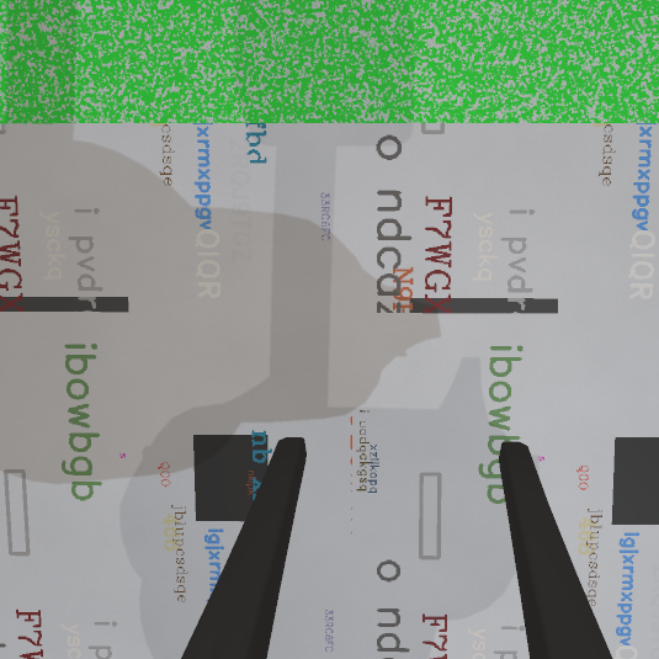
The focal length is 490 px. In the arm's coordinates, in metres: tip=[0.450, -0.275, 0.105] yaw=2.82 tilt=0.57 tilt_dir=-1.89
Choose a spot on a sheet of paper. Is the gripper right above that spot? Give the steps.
Sheet of paper: at (392, 380)
Where the gripper would land: (404, 406)
Gap right in the picture ≈ -0.004 m
Gap up in the picture ≈ 0.009 m
Picture right, in the arm's axes = (cos(yaw), sin(yaw)) = (cos(2.82), sin(2.82)) = (-0.949, 0.316)
Picture up, in the arm's axes = (-sin(yaw), cos(yaw)) = (-0.316, -0.949)
Move = gap right × picture right + gap up × picture up = -0.004 × (-0.949, 0.316) + 0.009 × (-0.316, -0.949) = (0.001, -0.010) m
Target = tip + move = (0.450, -0.275) + (0.001, -0.010) = (0.451, -0.285) m
Length of the move = √(0.001² + (-0.010)²) = 0.010 m
Lined up (within 0.02 m)? 0.010 < 0.02, so yes
